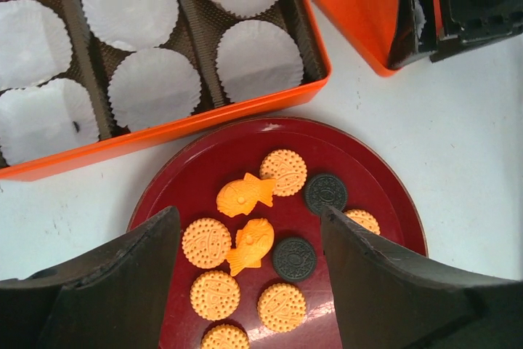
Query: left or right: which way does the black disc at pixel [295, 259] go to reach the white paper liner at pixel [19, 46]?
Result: Left
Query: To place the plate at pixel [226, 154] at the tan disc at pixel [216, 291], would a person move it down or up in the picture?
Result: Down
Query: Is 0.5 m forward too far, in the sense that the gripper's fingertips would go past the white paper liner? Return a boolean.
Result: True
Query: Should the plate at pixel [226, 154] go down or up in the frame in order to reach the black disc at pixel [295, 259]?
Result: Down
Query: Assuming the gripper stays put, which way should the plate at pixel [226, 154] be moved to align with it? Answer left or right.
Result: Right
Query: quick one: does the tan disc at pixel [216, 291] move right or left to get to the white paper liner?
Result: Left
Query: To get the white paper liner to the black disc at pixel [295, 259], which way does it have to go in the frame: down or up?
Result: Down
